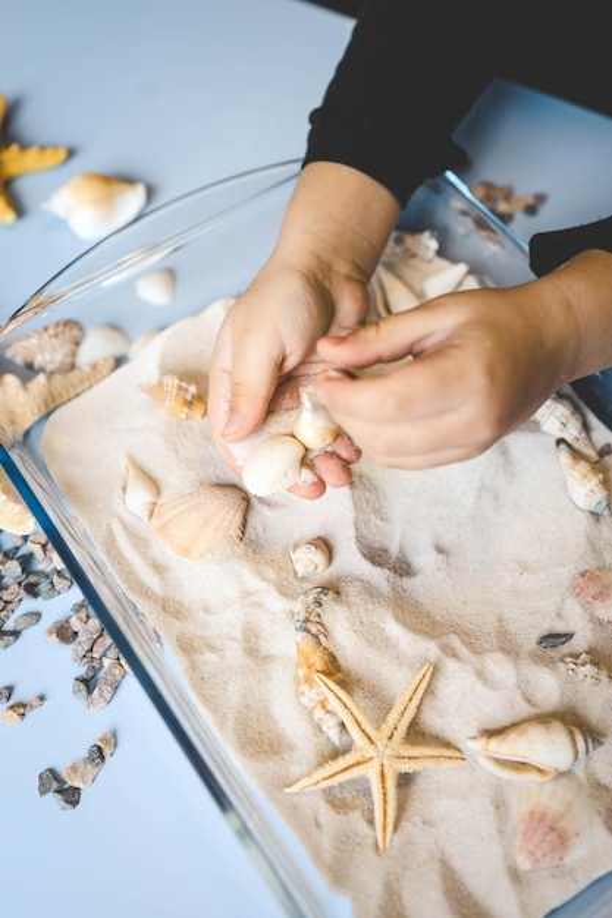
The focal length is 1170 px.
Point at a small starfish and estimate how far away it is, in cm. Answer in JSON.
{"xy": [379, 751], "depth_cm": 40.8}
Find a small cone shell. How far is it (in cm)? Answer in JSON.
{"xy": [97, 204], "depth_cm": 56.0}
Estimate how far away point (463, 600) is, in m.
0.453
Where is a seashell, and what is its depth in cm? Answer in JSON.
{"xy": [533, 748], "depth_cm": 41.2}
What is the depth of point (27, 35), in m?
0.640
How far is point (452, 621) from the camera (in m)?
0.448
